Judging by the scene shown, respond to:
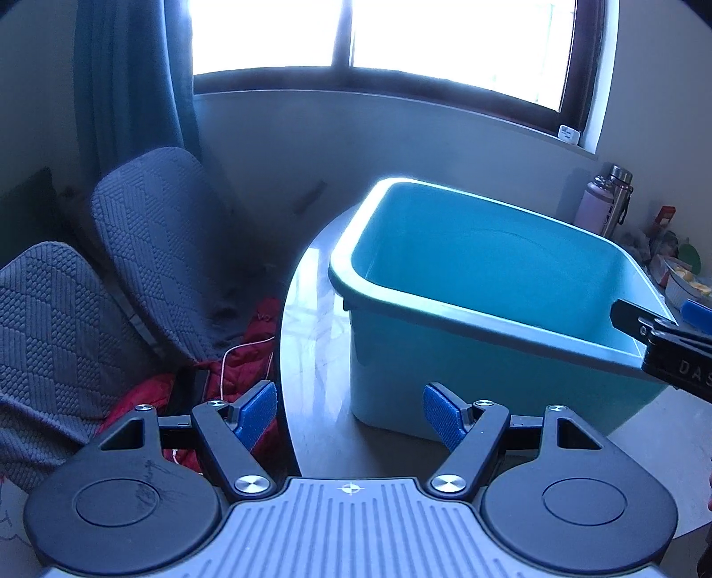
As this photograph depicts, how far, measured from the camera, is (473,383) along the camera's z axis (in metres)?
0.218

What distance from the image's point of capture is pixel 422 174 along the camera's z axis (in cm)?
81.5

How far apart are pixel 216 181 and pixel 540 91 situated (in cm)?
102.9

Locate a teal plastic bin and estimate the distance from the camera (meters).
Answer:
(467, 355), 0.201 meters

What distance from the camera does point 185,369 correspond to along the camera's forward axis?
1.971 ft

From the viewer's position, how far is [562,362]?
18.1cm

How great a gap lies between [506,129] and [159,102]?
2.940 feet

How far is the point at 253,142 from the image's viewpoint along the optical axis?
82.4 centimetres

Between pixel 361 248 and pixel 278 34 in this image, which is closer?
pixel 361 248

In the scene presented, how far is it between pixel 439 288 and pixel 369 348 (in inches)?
7.89

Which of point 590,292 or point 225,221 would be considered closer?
point 590,292

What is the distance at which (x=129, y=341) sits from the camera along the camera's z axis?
0.525 metres

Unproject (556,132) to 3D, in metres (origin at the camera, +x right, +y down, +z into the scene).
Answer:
(0.586, -0.507, 0.745)

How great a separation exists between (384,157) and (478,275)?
1.826 feet

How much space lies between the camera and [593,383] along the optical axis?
187 mm

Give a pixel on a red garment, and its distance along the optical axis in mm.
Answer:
(249, 351), 680 mm

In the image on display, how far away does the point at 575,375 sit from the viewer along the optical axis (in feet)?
0.611

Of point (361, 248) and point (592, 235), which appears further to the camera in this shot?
point (592, 235)

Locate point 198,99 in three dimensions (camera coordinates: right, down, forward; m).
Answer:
(-0.445, -0.593, 0.747)
